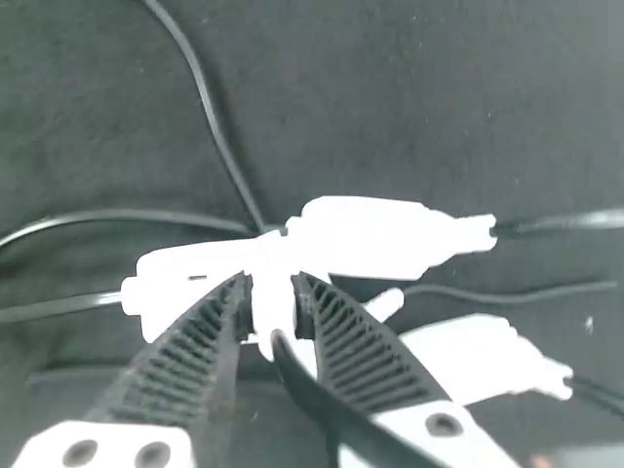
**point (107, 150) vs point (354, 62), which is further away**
point (354, 62)

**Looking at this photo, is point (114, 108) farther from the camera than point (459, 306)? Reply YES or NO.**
NO

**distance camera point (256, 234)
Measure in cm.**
17.8

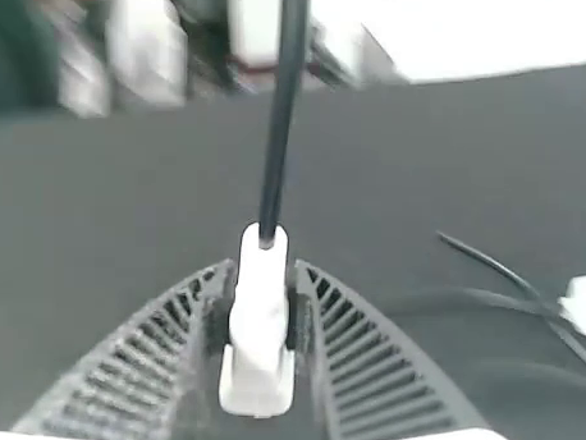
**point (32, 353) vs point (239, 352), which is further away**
point (32, 353)

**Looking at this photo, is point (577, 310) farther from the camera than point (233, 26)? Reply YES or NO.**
NO

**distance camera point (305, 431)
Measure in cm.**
29.4

